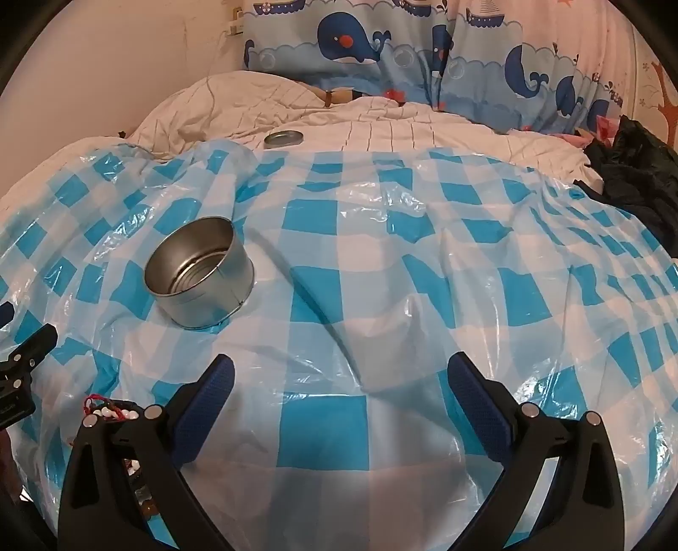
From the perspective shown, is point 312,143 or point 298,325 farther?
point 312,143

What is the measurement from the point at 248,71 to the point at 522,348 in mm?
1155

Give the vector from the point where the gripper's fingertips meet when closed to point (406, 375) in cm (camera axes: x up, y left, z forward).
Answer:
(-1.8, -3.9, 1.8)

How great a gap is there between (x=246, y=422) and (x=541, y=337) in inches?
9.25

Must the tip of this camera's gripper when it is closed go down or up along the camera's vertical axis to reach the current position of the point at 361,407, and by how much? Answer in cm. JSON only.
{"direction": "down", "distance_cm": 4.3}

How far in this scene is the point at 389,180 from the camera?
1.078 ft

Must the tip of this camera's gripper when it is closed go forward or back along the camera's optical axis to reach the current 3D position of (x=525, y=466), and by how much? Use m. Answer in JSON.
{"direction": "back", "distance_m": 0.089}

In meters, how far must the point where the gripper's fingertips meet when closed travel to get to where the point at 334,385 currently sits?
0.049

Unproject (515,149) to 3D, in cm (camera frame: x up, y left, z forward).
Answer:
(37.6, -48.8, 53.4)

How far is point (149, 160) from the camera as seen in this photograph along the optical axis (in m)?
0.406

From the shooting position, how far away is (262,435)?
0.136 meters

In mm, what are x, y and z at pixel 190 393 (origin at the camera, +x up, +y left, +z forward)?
(-39, 54, 77)

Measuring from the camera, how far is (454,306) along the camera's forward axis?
0.652ft

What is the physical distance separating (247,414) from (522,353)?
20.8 centimetres

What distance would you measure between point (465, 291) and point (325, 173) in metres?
0.322

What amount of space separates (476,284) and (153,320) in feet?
0.989

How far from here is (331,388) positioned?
165 millimetres

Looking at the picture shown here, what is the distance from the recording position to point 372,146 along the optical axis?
21.15 inches

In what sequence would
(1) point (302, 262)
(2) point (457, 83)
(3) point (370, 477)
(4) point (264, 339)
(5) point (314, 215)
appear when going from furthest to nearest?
1. (2) point (457, 83)
2. (5) point (314, 215)
3. (1) point (302, 262)
4. (4) point (264, 339)
5. (3) point (370, 477)

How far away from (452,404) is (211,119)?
0.876m

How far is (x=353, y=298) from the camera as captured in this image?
188mm

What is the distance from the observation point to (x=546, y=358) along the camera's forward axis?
0.508 ft

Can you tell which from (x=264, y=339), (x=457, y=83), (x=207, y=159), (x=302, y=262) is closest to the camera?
(x=264, y=339)

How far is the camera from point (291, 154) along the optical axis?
0.474 meters

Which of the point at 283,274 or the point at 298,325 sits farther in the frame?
the point at 283,274

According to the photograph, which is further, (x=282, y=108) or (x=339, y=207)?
(x=282, y=108)

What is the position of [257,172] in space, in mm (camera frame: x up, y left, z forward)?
(197, 144, 413)
